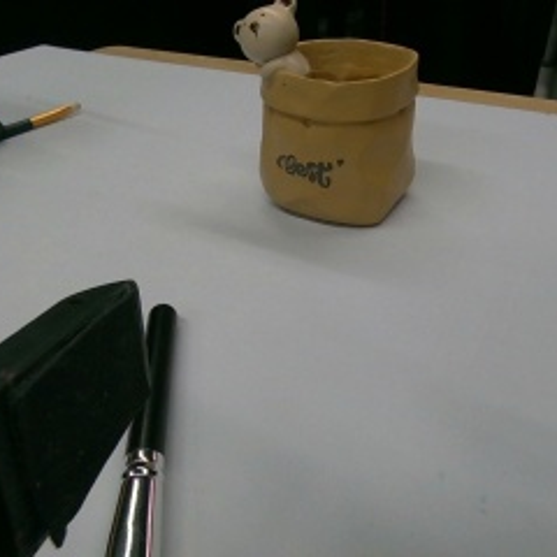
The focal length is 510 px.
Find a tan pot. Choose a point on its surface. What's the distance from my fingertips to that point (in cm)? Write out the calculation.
Where the fingertips would meet: pixel (384, 307), depth ≈ 11.2 cm
Tan pot: pixel (340, 133), depth ≈ 23.6 cm
Forward = object depth - fingertip depth = 23.6 - 11.2 = 12.4 cm
Right of the fingertips ≈ -1.1 cm
Down from the fingertips ≈ -7.4 cm
Straight-line distance = sqrt(forward^2 + right^2 + down^2) = sqrt(12.4^2 + (-1.1)^2 + (-7.4)^2) = 14.5 cm
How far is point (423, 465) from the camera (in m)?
0.162
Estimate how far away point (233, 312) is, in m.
0.222
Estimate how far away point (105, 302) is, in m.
0.074
